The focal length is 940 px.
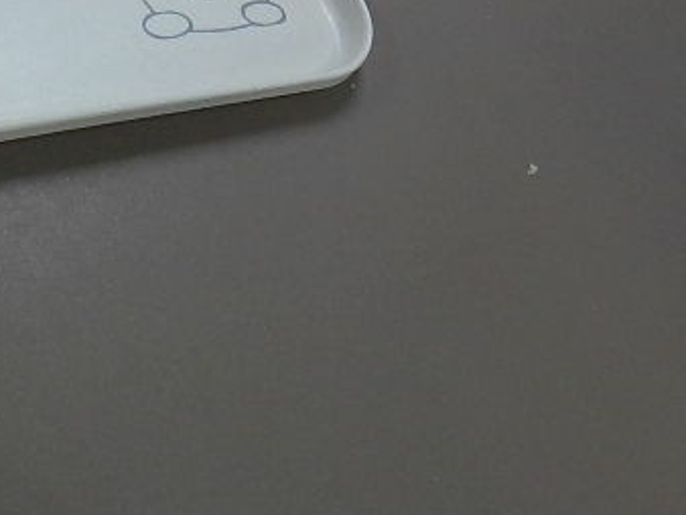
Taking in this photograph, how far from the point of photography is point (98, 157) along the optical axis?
0.313 m

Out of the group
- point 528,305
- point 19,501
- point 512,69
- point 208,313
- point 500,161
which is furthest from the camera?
point 512,69

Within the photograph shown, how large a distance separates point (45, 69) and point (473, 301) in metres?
0.169

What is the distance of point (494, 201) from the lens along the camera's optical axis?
0.375 metres

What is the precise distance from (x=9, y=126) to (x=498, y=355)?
182 millimetres

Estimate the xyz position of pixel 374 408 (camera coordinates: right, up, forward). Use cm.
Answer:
(1.0, -5.0, 30.7)

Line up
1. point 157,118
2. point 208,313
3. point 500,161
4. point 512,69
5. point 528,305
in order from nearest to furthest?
point 208,313, point 157,118, point 528,305, point 500,161, point 512,69

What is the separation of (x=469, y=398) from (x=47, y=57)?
0.184 m

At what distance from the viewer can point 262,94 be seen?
34.9cm

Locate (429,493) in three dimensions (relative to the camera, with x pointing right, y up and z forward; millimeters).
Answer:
(28, -76, 299)

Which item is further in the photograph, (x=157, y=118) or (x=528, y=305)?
(x=528, y=305)

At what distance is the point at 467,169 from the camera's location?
379 mm

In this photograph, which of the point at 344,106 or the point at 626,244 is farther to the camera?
the point at 626,244

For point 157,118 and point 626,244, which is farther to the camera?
point 626,244

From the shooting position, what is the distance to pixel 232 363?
0.295 metres

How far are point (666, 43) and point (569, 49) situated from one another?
0.067 m

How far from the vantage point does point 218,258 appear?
312mm

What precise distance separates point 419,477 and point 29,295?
13.4 cm

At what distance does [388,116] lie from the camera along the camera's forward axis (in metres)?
0.375

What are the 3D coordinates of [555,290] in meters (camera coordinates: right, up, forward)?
(0.082, -0.013, 0.365)

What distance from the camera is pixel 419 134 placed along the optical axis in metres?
0.377

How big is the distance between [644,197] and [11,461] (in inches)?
11.21

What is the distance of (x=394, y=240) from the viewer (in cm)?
34.6
